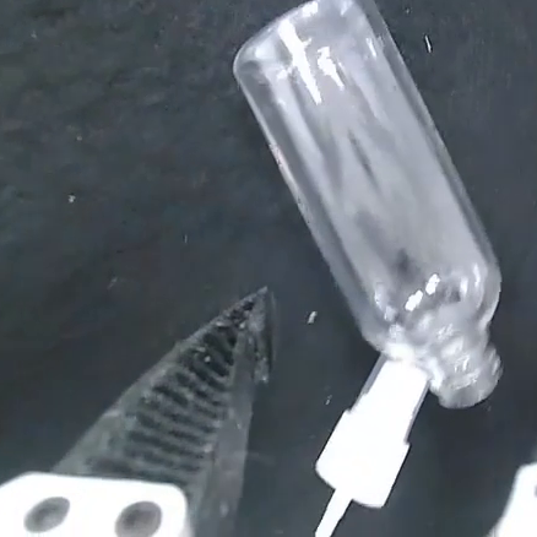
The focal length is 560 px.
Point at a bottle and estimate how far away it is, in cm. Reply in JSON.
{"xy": [359, 153], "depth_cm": 14.3}
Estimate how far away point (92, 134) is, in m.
0.167
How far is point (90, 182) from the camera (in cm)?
16.7
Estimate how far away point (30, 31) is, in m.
0.164
